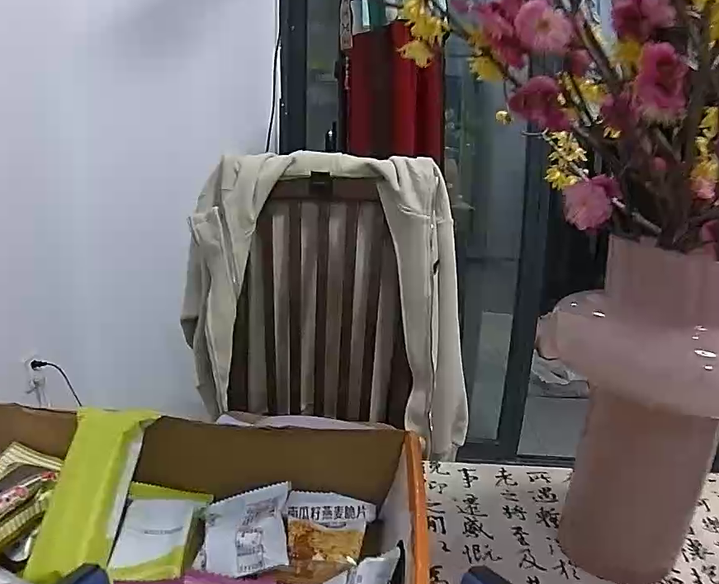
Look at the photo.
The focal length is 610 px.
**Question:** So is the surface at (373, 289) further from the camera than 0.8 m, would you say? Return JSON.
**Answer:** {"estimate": true}

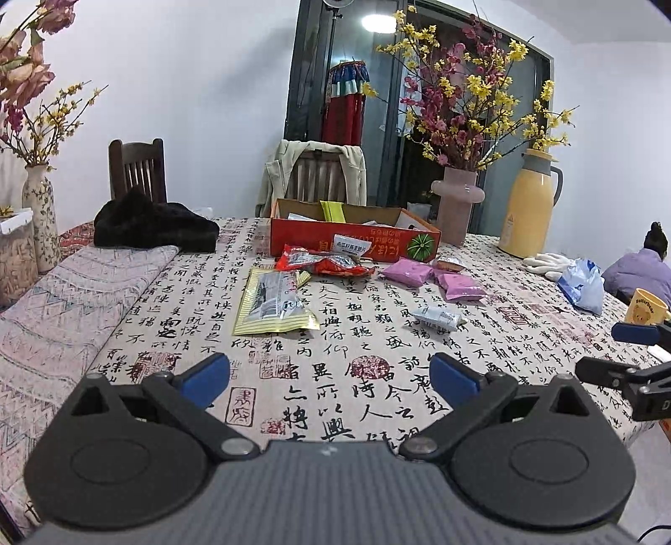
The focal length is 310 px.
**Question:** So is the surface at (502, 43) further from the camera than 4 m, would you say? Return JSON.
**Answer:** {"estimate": false}

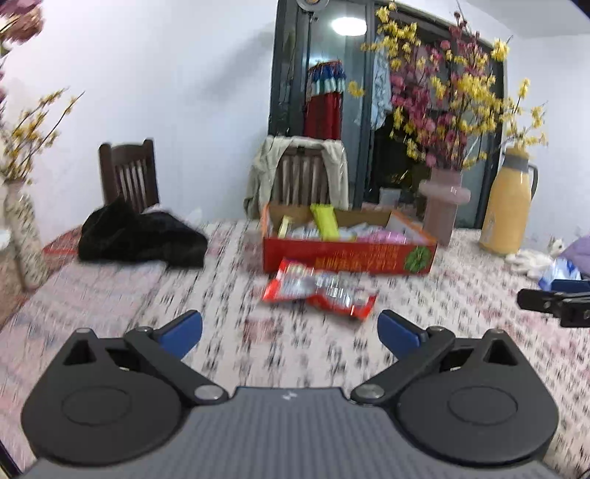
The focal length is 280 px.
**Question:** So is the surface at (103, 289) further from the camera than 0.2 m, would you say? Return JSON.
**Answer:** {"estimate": true}

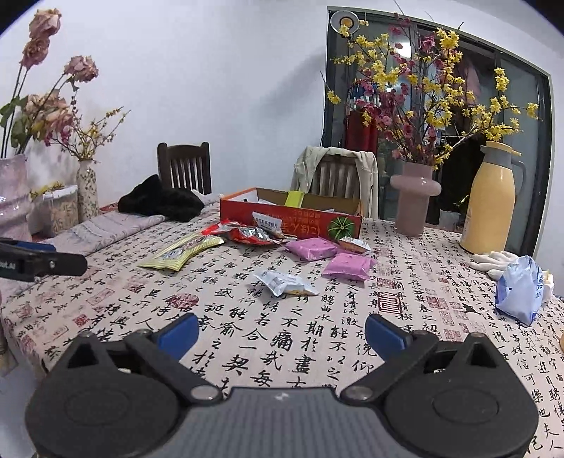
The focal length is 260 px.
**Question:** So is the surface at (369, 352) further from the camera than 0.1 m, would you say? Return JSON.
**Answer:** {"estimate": true}

